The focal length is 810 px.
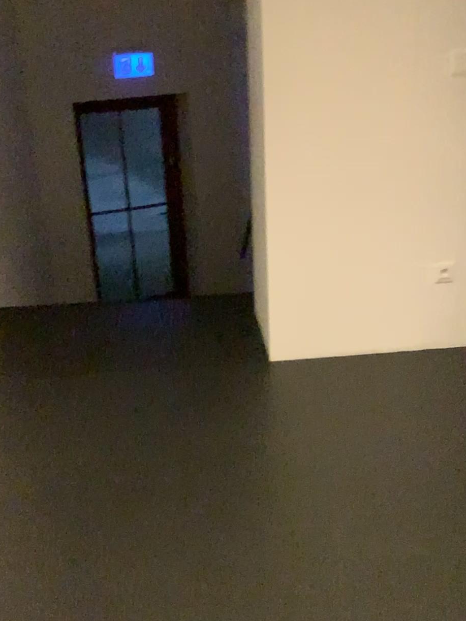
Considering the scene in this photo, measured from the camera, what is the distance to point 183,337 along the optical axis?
3.69 m

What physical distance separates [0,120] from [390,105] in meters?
2.56

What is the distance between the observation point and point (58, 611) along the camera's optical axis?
2.01 m

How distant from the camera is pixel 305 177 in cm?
312

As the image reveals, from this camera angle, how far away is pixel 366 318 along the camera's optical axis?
3.35m

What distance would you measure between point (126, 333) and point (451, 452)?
1.68 meters

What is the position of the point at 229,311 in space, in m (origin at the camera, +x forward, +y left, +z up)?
(4.02, 0.02, 0.00)

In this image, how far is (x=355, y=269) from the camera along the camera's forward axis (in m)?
3.27

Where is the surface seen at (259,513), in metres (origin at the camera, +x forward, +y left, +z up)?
(2.38, -0.08, -0.60)

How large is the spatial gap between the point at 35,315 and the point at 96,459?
5.04 ft

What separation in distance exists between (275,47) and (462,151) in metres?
0.82

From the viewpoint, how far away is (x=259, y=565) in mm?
2155

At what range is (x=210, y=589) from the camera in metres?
2.07

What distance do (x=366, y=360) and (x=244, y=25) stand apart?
1381mm

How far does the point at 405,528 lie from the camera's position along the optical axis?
2.28m

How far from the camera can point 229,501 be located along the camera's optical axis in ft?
8.00

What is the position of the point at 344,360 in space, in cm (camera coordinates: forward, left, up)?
(336, -46, -21)
